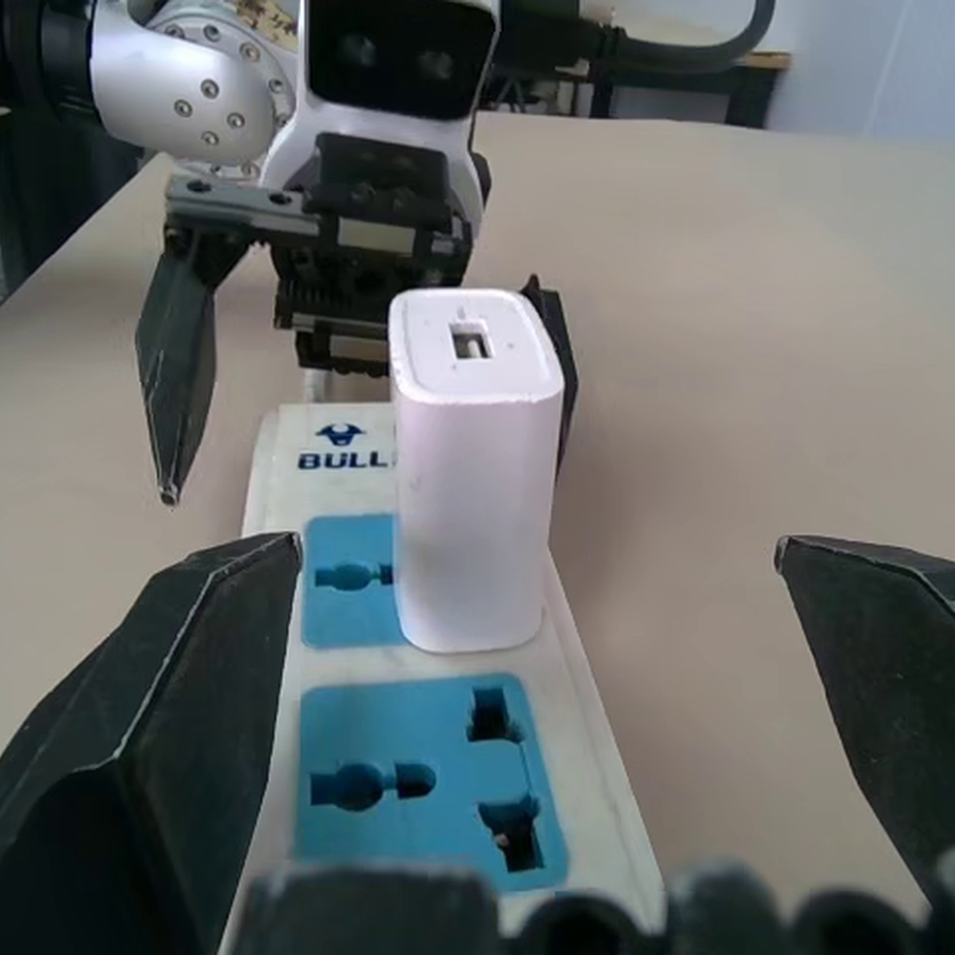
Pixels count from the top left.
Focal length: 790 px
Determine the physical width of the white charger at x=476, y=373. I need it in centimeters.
2.3 cm
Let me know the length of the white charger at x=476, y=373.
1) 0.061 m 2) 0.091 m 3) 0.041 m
1) 0.061 m
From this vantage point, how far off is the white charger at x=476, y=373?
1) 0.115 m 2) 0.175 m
1) 0.115 m
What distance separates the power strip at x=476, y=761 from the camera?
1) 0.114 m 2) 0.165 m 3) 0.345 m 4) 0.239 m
1) 0.114 m
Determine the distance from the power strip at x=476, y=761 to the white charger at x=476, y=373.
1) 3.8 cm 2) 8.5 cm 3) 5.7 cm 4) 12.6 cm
3) 5.7 cm
